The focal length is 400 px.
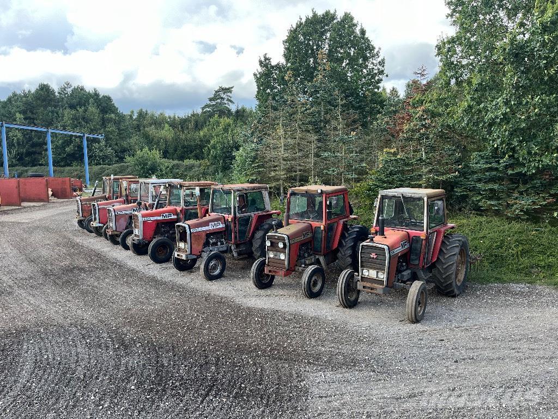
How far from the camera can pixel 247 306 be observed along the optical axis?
7.63 m

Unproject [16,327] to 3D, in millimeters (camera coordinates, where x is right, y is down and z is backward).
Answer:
(-4523, 2020, -6809)

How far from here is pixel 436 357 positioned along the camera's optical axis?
5461 mm

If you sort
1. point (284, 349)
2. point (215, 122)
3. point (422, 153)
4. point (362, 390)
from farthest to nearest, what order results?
point (215, 122) > point (422, 153) > point (284, 349) > point (362, 390)

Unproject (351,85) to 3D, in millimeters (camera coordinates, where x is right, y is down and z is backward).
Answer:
(5150, -8843, -28234)

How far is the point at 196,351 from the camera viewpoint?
19.1 feet

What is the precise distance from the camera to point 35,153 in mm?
51938

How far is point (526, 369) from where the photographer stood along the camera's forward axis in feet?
16.7

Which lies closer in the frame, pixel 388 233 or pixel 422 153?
pixel 388 233

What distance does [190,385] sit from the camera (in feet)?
16.1

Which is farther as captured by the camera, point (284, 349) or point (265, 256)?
point (265, 256)

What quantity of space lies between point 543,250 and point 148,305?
9599 mm

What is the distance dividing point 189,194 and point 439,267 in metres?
7.09

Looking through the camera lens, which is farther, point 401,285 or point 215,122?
point 215,122

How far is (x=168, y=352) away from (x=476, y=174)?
452 inches

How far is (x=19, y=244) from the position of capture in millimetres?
13828

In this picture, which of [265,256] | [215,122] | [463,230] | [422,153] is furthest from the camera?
[215,122]

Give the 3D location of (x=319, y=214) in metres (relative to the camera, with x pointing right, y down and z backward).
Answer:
(0.89, 0.11, -8.66)

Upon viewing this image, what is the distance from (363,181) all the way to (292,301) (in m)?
11.3

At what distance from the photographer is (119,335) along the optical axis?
6.43 meters

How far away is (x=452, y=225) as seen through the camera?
816 centimetres

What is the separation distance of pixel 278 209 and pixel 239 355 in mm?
12683

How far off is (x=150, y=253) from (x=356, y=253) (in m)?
5.56
